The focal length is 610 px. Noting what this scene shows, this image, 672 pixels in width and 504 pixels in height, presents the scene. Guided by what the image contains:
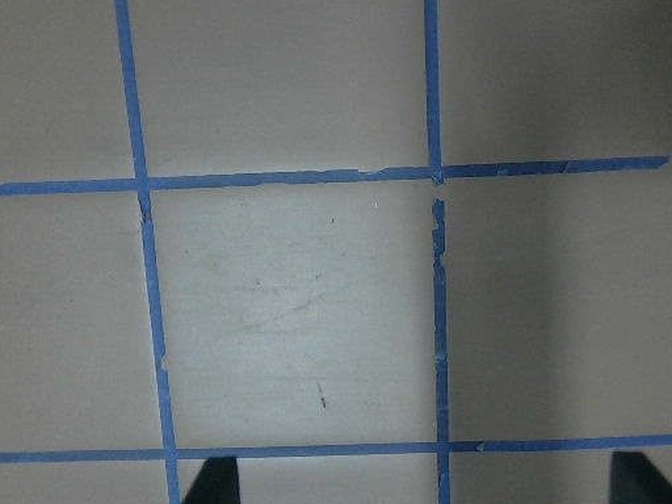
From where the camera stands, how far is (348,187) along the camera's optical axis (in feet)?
1.60

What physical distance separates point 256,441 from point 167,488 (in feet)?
0.31

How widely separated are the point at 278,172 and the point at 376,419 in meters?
0.23

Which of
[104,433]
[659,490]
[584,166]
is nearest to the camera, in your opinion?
[659,490]

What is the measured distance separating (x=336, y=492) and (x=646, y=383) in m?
0.28

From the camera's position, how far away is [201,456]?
545 mm

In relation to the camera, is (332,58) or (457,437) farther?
(457,437)

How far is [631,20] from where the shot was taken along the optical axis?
445mm

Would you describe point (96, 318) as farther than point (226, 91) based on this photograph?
Yes

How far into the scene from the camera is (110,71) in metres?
0.49

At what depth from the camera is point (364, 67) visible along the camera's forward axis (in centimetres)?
46.9

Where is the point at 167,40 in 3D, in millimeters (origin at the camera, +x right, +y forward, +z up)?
(-130, 479, 165)

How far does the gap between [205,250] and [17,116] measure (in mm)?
182

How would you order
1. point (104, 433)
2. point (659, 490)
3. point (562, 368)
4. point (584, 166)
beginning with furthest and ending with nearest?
point (104, 433)
point (562, 368)
point (584, 166)
point (659, 490)

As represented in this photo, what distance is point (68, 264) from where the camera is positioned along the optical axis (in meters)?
0.52

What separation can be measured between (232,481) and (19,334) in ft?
1.53

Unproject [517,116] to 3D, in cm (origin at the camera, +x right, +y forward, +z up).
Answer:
(14.2, 46.6, 10.6)

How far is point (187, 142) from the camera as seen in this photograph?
1.617ft

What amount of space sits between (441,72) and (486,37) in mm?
43

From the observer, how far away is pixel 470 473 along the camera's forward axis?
52.6cm

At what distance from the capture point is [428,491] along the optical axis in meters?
0.53

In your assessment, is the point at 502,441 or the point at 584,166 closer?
the point at 584,166

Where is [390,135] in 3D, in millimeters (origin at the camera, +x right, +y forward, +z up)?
(43, 478, 92)
